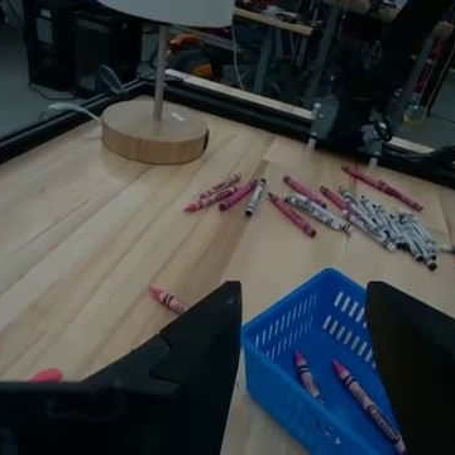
**Question:** Measure how far the blue basket @ (314, 322) sits above or below the gripper's centerline in the wrist view. Round it.
**Answer:** 5 inches down

**Question:** Does the pink crayon @ (373, 410) lie left or right of the jaws?
**Answer:** right

**Question:** Let me know the depth of the pink crayon @ (373, 410). Round it.
**Answer:** 11 inches

**Question:** The blue basket @ (314, 322) is on the left or the right of the end effector?
**Answer:** right

**Question:** Compute the up-down displacement of the pink crayon @ (373, 410) from the gripper's pointing axis in the tool frame. Round it.
**Answer:** 6 inches down

**Question:** depth from camera for the blue basket @ (314, 322)
Round it.
**Answer:** 13 inches

